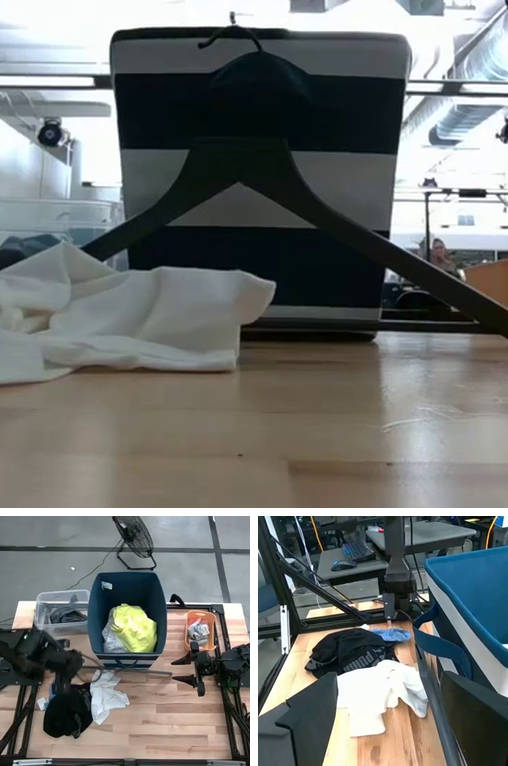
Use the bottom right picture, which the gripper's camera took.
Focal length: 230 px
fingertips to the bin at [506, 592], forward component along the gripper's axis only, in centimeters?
30 cm.
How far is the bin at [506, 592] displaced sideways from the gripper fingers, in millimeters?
Right 226 mm.
